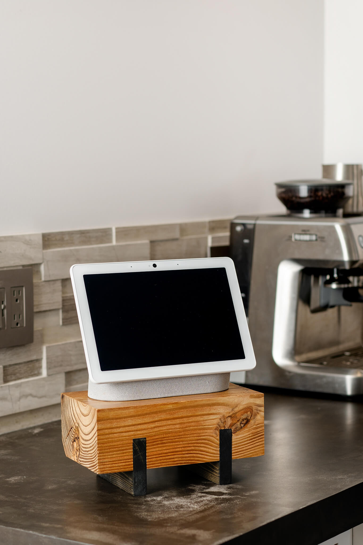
The gray fabric speaker mesh @ (159, 388) has a depth from the camera of one hundred fifty centimetres.
The coffee bean hopper @ (314, 197) has a depth from the camera of two hundred twelve centimetres.
Pixel (183, 62) has a depth from the camera of two hundred twenty-three centimetres.
The black display screen @ (162, 318) has a depth from the camera of one hundred fifty-two centimetres.
The white smart display bezel @ (168, 368) has a depth from the camera of one hundred forty-nine centimetres.
